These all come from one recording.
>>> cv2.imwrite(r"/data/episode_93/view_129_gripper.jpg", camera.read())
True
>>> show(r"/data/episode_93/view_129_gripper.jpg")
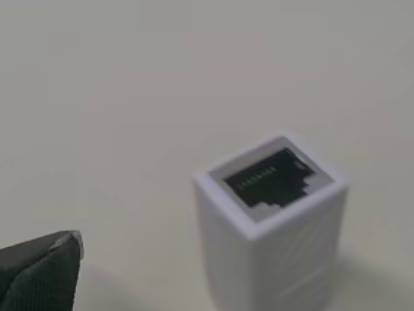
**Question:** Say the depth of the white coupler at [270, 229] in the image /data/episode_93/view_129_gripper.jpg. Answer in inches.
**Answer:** Approximately 3.3 inches.

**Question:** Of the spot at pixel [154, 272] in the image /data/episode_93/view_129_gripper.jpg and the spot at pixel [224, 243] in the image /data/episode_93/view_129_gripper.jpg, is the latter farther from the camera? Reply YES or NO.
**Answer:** NO

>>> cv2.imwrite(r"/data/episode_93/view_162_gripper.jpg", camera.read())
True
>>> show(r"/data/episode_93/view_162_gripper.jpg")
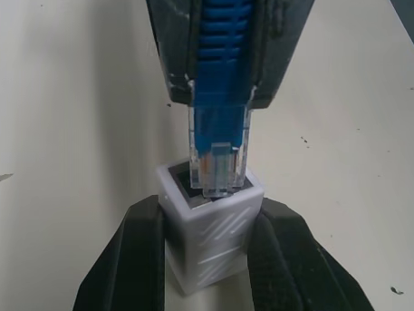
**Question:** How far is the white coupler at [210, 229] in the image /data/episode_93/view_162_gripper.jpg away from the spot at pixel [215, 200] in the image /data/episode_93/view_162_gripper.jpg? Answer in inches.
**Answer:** My estimate is 0.3 inches.

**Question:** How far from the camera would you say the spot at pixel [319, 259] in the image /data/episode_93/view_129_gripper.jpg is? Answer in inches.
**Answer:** I'd estimate 3.7 inches.

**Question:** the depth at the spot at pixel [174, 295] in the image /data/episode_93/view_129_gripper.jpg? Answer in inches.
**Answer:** Close to 4.4 inches.

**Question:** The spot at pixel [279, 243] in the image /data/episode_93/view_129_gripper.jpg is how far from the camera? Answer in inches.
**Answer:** Approximately 3.4 inches.

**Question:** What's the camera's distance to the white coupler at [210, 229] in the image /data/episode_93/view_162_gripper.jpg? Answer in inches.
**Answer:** Its depth is about 3.2 inches.

